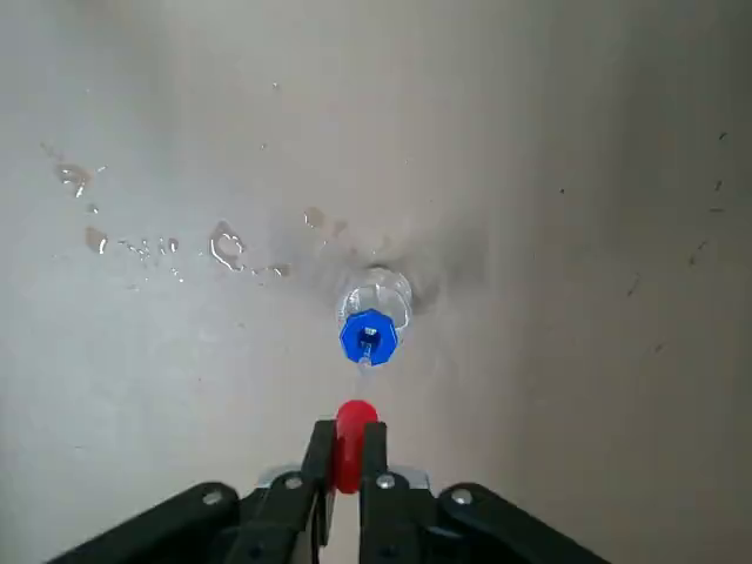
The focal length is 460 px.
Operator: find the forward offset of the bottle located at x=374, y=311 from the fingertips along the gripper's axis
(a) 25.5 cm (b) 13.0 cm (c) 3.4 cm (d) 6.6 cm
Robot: b
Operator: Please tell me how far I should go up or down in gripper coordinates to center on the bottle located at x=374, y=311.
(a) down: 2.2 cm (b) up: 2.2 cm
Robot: b
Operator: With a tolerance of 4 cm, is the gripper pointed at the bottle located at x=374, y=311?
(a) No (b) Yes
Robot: b
